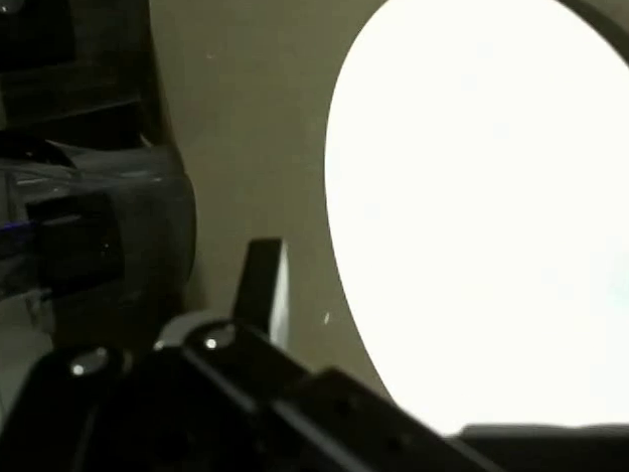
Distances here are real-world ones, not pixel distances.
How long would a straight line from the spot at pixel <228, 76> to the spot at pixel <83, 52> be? 0.184 m
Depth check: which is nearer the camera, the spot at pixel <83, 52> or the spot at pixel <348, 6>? the spot at pixel <348, 6>
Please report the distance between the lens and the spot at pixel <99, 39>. 0.595 m
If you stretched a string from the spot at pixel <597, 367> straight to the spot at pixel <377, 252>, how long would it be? 0.121 m
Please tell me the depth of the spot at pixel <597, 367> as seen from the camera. 0.233 m
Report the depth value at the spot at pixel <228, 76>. 0.476 m
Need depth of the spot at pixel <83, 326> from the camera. 0.718 m
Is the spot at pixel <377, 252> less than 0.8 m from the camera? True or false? true
